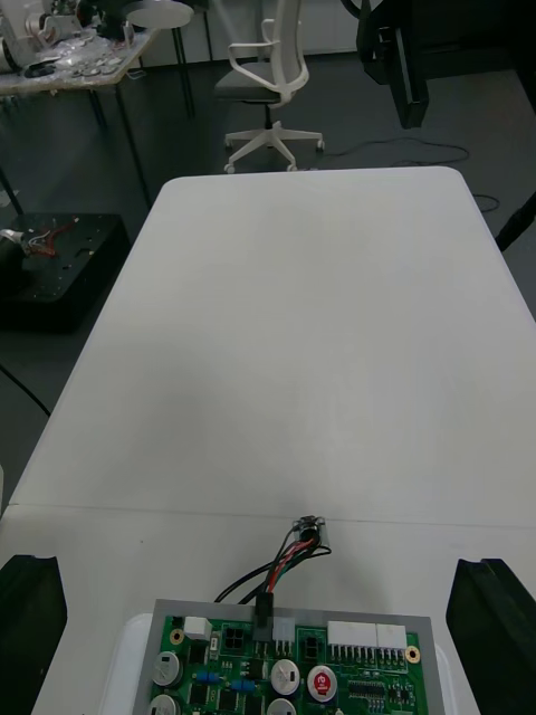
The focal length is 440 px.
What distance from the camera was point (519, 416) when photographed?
0.564 meters

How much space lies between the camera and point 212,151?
9.787 feet

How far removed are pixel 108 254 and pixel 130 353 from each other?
151.7cm

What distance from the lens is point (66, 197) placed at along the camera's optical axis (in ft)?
8.780

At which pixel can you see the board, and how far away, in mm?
(290, 671), 270 mm

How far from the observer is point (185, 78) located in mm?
3533

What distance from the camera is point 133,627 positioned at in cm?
35.5

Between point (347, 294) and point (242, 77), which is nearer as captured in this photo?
point (347, 294)

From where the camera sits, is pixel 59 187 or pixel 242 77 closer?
pixel 242 77

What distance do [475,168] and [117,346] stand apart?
266.4 centimetres

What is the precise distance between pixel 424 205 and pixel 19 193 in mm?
2733

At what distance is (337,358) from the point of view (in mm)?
659

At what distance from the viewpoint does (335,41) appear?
4178 mm

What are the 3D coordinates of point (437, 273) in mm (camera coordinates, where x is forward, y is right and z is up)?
(774, 310, 151)

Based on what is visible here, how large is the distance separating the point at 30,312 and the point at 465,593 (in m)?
2.037

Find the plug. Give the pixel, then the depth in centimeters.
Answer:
(265,626), 29.0 centimeters

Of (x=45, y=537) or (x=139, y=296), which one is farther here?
(x=139, y=296)

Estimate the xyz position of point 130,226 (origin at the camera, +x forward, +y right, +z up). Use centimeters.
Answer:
(236.6, -71.2, 71.7)

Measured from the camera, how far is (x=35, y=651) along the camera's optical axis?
0.087m
